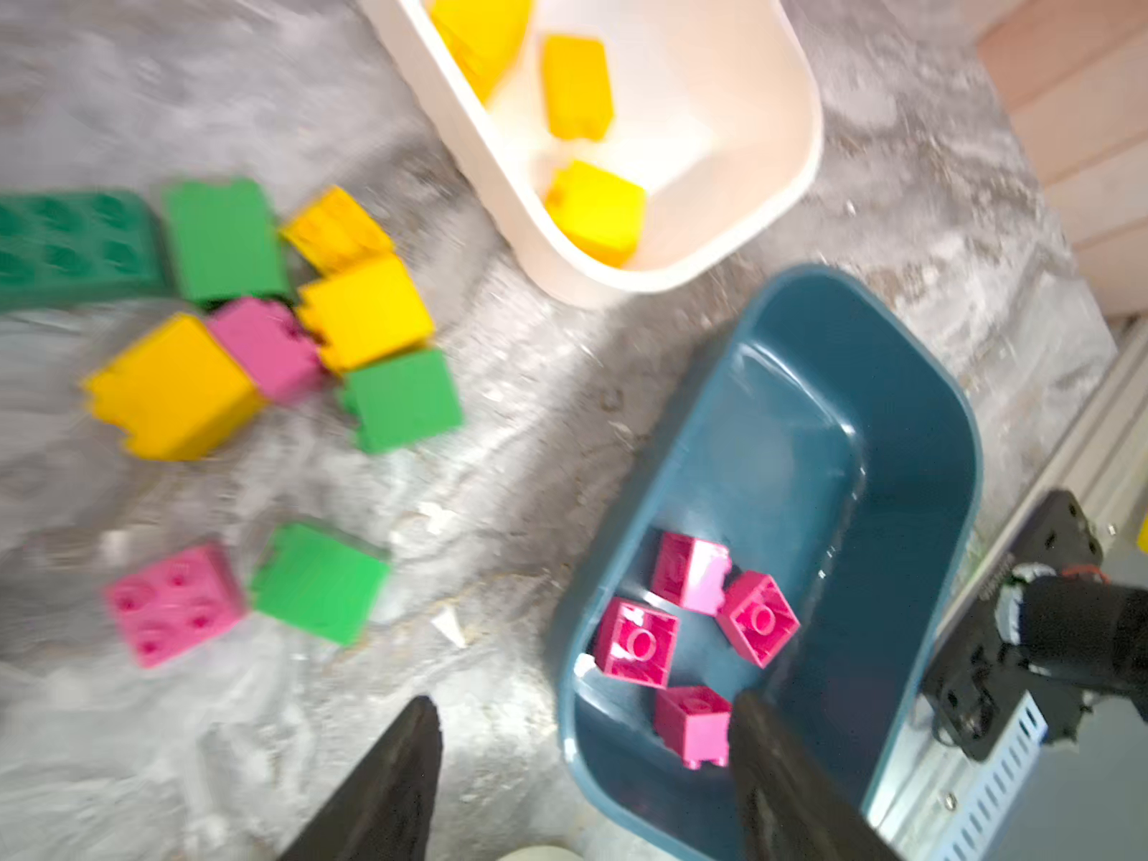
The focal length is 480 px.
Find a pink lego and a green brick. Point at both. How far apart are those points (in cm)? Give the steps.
Pink lego: pixel (173, 605), depth ≈ 17.6 cm
Green brick: pixel (54, 249), depth ≈ 17.2 cm
Offset across the image ≈ 12.6 cm
Depth offset = 17.6 − 17.2 = 0.4 cm
Distance = √(offset across the image² + depth offset²) = √(12.6² + 0.4²) = 12.6 cm
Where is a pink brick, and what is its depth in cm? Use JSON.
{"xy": [255, 327], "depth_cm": 18.0}
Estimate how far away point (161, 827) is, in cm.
18.7
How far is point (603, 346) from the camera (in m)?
0.258
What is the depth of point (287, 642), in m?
0.204
